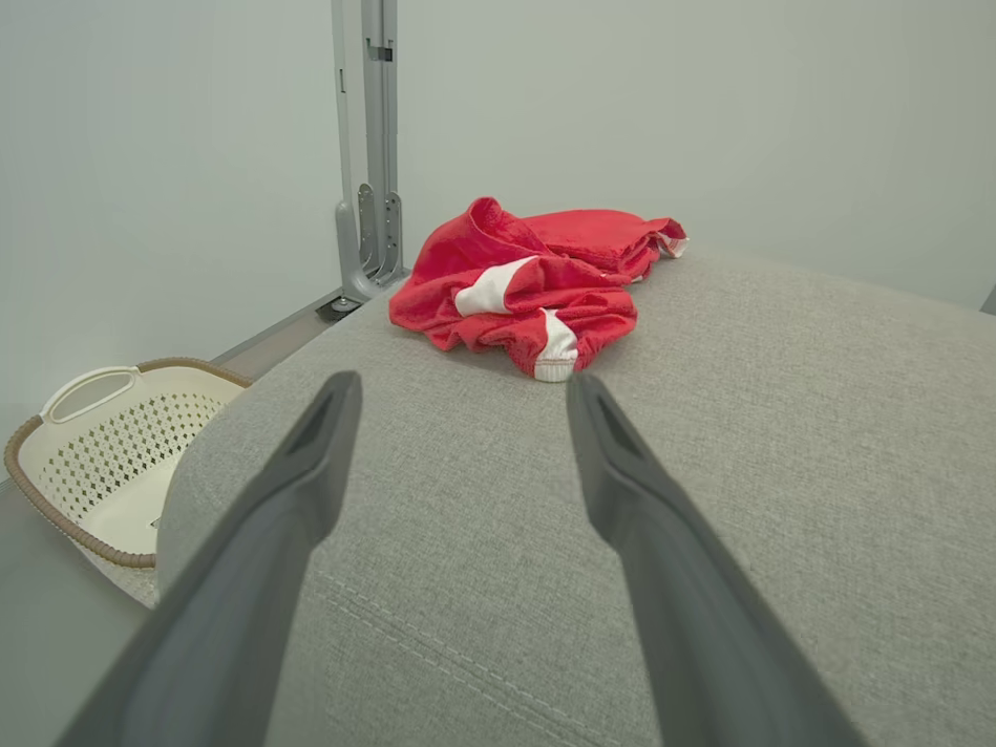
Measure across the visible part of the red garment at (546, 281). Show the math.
True span ≈ 14.5 cm
Endpoints: (424, 244), (635, 309)
Apparent span = √((635 − 424)² + (309 − 244)²) = 221 px
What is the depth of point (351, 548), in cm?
23.3
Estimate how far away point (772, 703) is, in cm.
5.2
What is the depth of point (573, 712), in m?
0.19
